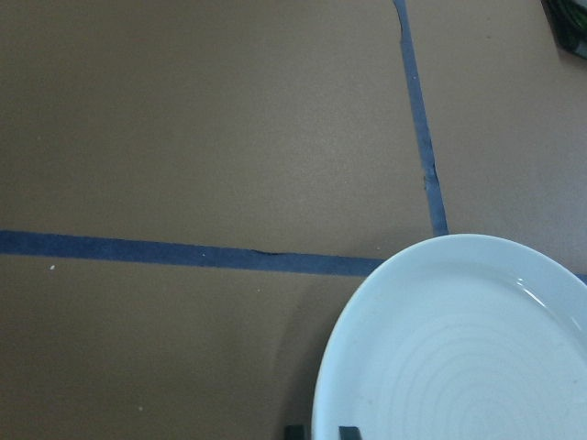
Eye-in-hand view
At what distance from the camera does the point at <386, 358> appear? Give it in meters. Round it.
0.19 m
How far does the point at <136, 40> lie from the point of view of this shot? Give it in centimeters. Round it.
22 cm
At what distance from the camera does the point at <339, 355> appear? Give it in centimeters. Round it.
18 cm
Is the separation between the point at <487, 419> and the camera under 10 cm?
no
